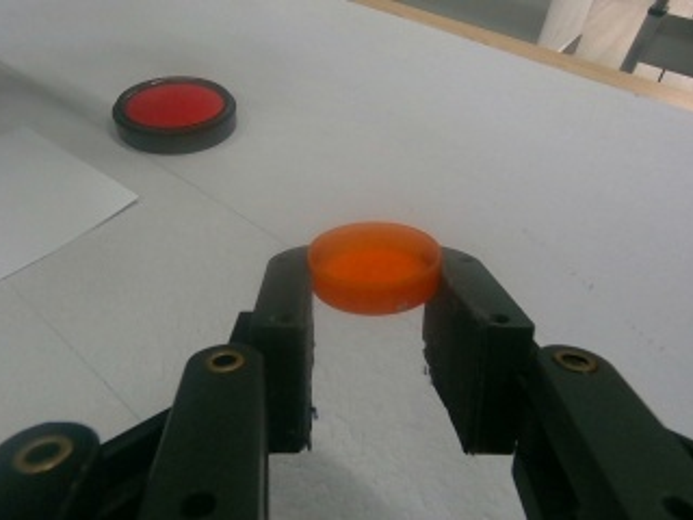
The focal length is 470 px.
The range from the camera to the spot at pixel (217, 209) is 8.8 inches.
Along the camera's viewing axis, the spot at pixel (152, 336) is 6.7 inches out.
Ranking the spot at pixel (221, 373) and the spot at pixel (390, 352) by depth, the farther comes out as the spot at pixel (390, 352).
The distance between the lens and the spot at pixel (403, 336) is 7.1 inches.
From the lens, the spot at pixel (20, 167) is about 9.2 inches away.
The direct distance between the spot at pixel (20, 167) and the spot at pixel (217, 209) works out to 4.2 inches.
